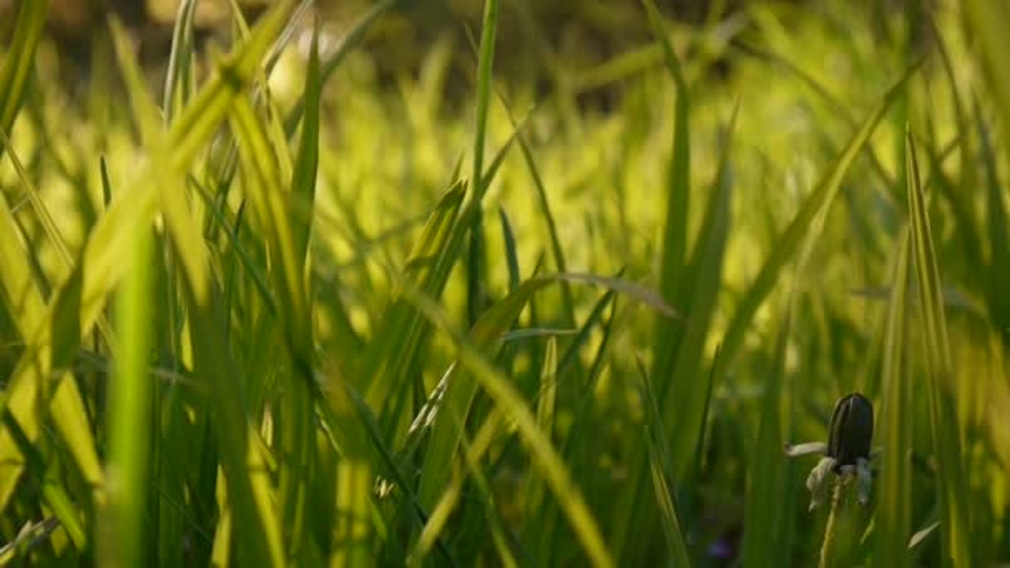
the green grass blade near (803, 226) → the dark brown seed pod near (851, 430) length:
69 millimeters
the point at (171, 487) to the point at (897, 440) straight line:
176 millimeters
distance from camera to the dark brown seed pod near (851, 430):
407 millimeters
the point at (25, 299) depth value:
413 millimeters
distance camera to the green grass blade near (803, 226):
459 millimeters
